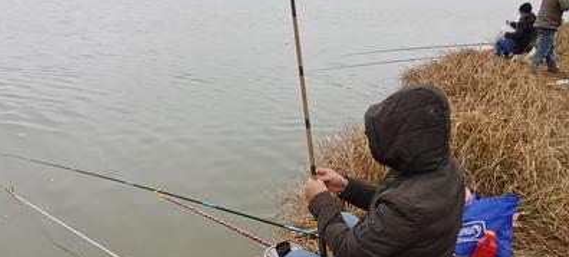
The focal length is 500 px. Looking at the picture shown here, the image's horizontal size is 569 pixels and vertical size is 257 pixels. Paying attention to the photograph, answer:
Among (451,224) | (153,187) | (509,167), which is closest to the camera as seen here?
(451,224)

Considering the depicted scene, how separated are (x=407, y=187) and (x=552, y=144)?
4.58 m

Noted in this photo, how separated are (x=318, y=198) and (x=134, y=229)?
394cm

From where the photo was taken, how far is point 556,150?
18.3 feet

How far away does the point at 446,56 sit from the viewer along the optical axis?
13.0 meters

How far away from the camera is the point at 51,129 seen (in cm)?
898

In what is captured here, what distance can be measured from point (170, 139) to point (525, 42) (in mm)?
8130

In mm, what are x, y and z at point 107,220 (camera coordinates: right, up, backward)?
(-2103, -1095, -5929)

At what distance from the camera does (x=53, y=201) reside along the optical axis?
20.6ft

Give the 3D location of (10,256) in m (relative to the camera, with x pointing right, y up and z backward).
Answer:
(-2.84, -1.33, -5.20)

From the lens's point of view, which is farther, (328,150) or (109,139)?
(109,139)

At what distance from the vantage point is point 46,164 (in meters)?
7.24

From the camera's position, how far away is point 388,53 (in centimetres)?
1824

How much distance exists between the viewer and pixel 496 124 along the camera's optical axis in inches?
210

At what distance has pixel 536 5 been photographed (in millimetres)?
52089

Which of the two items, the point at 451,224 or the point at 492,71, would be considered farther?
the point at 492,71

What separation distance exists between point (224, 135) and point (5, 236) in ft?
13.5

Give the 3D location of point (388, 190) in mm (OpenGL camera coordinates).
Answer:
(455, -271, -2160)

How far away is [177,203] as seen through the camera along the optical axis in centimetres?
613

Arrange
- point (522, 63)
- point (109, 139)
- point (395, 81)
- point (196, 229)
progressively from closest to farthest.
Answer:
point (196, 229) → point (109, 139) → point (522, 63) → point (395, 81)

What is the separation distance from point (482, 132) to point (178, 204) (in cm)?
357

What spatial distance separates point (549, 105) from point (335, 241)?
21.2ft

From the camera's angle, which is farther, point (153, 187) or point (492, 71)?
point (492, 71)
